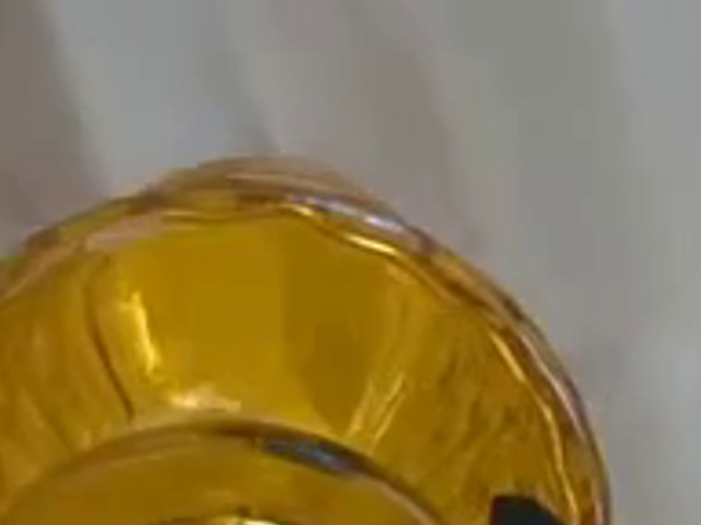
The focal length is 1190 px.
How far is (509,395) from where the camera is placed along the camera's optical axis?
0.108 meters

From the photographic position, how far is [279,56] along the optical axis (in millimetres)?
302

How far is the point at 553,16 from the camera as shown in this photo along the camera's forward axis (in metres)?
0.301

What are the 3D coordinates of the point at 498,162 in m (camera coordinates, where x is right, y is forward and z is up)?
(0.037, 0.305, 0.025)

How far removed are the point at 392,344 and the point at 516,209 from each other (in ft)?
0.680

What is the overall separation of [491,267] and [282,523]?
22.4 centimetres

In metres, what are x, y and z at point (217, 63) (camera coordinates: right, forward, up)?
(-0.034, 0.302, 0.050)

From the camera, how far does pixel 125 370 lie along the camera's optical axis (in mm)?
101

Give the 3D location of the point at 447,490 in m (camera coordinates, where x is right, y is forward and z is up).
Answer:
(0.008, 0.104, -0.020)

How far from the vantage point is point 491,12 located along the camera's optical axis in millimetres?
301

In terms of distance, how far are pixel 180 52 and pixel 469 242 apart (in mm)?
88

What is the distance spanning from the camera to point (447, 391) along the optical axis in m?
0.106

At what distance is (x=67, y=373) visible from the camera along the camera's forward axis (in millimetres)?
101

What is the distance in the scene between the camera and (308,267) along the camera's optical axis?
0.103m

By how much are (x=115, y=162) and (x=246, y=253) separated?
0.691 ft

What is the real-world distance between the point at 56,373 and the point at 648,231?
0.229 meters

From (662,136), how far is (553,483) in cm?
21.0

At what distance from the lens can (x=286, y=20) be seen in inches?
11.87
